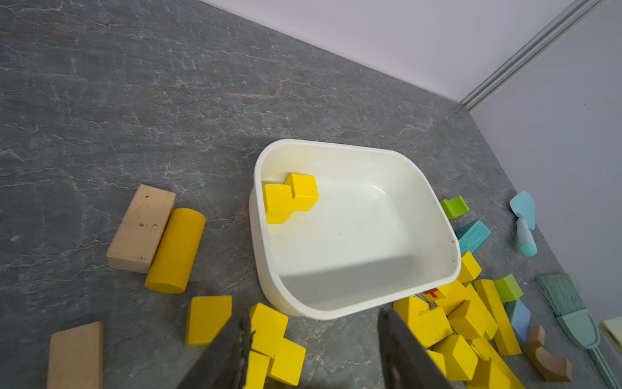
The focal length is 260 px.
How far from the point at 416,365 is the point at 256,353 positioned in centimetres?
16.5

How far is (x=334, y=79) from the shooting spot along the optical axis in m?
0.50

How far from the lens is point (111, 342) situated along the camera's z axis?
19.1 centimetres

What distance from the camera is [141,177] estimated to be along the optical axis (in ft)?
0.82

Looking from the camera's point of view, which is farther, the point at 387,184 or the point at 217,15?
the point at 217,15

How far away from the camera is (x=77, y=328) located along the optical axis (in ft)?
0.57

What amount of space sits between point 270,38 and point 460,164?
1.547 ft

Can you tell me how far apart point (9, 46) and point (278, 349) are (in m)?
0.37

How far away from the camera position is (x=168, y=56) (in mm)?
333

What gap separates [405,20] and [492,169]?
0.40 meters

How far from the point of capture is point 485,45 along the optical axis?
2.164ft

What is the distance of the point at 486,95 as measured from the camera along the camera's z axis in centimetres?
76.1

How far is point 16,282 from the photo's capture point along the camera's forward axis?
0.18 meters

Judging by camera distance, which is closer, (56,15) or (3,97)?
(3,97)

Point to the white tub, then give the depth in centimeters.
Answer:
[375, 227], 35.9 centimeters

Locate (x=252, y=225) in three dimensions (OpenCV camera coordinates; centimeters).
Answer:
(-5.8, 2.8, 26.1)

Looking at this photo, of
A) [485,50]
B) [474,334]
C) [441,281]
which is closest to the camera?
[441,281]

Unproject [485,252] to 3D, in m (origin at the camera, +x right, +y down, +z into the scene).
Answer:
(0.302, 0.092, 0.461)
